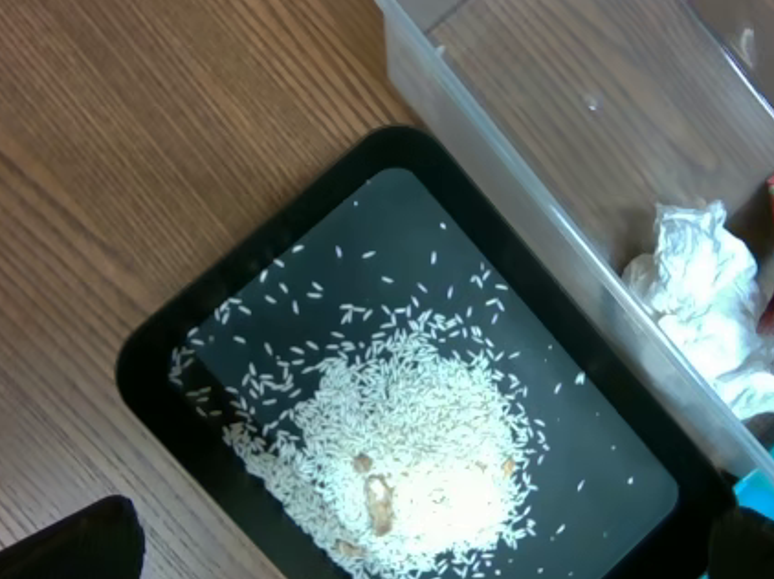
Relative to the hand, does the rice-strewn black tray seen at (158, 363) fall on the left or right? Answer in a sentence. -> Relative to the gripper, the rice-strewn black tray seen at (158, 363) is on the left.
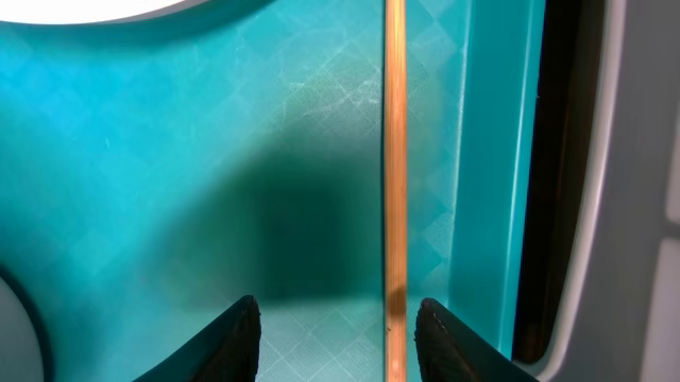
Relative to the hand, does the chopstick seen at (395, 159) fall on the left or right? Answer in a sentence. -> Relative to the gripper, the chopstick seen at (395, 159) is on the right.
